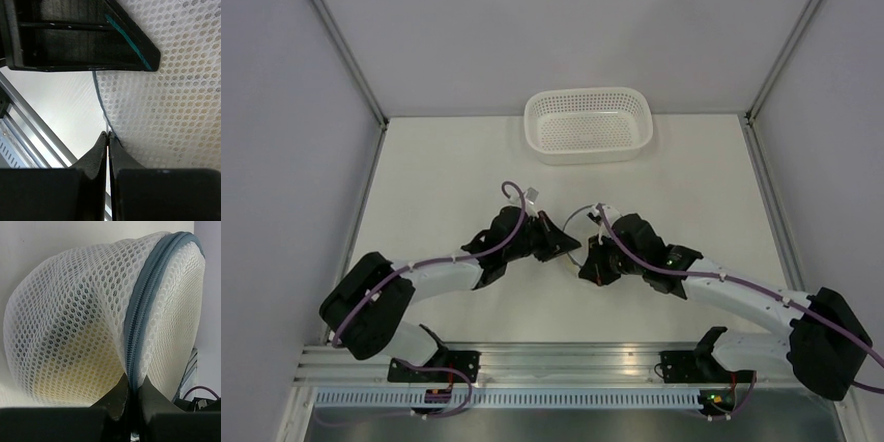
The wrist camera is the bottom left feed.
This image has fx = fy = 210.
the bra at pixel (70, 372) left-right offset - left by 1.7 inches
